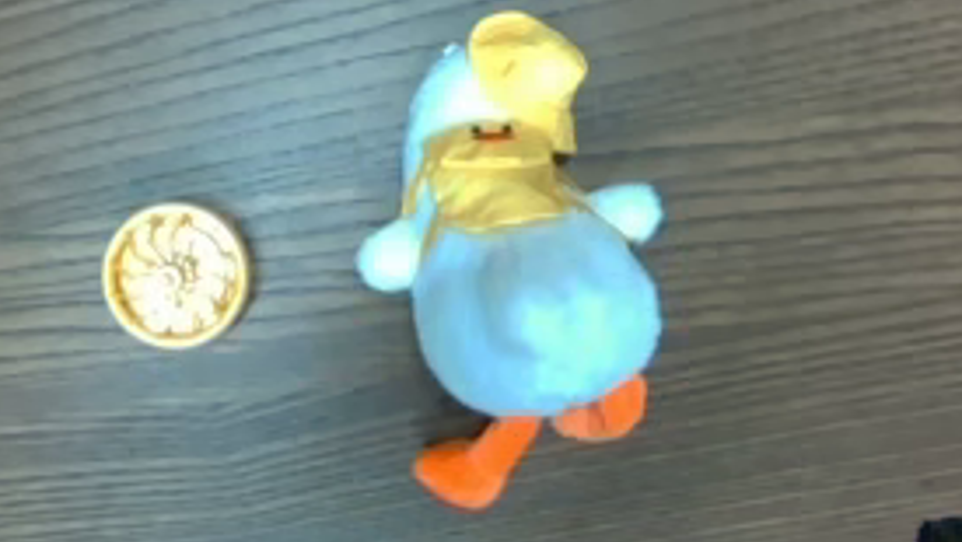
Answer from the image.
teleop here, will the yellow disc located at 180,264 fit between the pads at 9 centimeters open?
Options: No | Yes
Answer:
Yes
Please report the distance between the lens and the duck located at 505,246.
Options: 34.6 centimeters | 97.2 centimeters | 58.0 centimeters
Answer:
34.6 centimeters
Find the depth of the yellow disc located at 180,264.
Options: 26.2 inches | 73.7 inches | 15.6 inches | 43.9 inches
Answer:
15.6 inches
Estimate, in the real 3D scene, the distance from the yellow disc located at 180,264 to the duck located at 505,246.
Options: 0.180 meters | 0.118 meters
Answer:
0.118 meters
